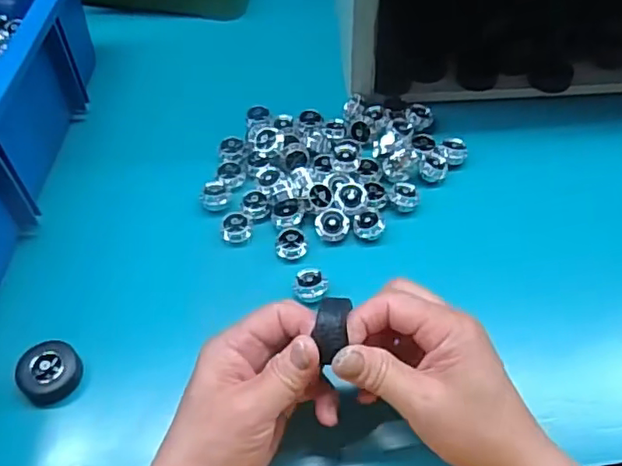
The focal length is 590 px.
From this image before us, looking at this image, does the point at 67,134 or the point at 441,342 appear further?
the point at 67,134

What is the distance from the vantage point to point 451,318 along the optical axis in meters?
0.316

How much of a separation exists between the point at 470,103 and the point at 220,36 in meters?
0.281

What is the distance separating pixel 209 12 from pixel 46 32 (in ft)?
0.743

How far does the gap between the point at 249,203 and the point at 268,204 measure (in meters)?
0.016

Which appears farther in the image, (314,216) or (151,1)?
(151,1)

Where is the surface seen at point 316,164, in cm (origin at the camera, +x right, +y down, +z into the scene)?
(0.5, -5.8, 49.9)

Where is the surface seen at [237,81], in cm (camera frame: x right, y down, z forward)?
(-7.9, -16.3, 63.4)

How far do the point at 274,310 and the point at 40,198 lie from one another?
253mm

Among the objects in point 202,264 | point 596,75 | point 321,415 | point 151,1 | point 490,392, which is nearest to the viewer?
point 490,392

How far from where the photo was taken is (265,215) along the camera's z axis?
0.469 meters

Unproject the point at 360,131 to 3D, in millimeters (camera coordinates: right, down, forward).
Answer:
(44, -89, 518)

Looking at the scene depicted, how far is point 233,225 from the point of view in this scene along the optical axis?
46.0 cm

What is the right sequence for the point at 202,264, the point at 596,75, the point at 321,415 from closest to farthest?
1. the point at 321,415
2. the point at 202,264
3. the point at 596,75

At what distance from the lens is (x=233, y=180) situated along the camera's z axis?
491 mm

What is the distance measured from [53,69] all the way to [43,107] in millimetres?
34

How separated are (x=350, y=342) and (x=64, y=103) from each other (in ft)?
1.168

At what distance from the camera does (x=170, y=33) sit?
0.640 m

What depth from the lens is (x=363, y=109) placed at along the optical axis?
0.531 m

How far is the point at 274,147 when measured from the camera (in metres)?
0.491

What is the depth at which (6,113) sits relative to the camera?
41.6 centimetres

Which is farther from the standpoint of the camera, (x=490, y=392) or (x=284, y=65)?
(x=284, y=65)

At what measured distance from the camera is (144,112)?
591mm
